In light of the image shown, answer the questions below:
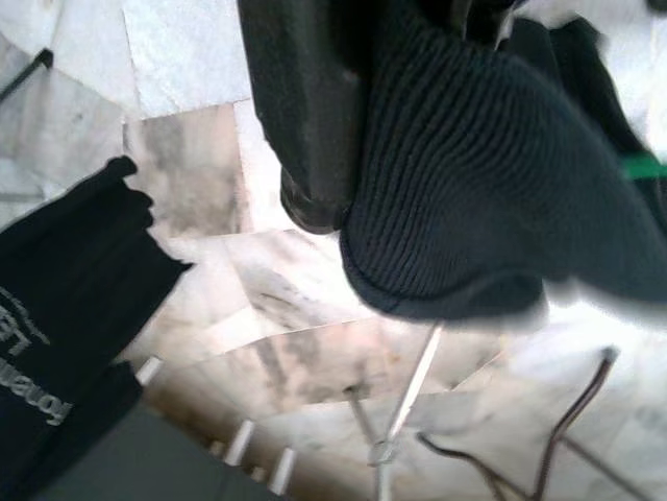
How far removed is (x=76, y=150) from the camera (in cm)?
99.7

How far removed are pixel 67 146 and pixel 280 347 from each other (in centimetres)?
75.5

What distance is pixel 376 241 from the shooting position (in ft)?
0.268

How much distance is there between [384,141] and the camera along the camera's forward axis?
0.209 ft

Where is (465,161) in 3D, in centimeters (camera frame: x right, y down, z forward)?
(2.1, -1.6, 6.6)

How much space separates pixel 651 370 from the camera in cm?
96.7

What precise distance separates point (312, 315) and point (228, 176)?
419 millimetres

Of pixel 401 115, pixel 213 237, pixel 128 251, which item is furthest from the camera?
pixel 213 237

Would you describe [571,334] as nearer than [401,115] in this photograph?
No

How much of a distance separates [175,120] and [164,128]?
0.038 m

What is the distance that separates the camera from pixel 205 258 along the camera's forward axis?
1089mm

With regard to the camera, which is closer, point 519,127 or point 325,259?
point 519,127

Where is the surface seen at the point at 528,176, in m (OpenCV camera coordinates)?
(0.032, -0.014, 0.067)

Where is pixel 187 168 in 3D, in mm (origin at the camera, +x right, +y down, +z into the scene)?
(-338, -212, 949)

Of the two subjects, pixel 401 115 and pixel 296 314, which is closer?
pixel 401 115

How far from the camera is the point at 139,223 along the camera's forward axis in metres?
0.850

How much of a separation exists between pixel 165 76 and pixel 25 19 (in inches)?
12.38

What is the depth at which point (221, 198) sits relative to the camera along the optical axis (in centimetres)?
97.2

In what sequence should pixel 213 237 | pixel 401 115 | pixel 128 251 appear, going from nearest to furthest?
pixel 401 115, pixel 128 251, pixel 213 237

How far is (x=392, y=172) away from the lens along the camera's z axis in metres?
0.068

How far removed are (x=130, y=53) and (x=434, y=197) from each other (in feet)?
3.174

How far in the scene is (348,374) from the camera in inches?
47.26

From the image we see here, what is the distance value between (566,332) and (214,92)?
94.3 cm
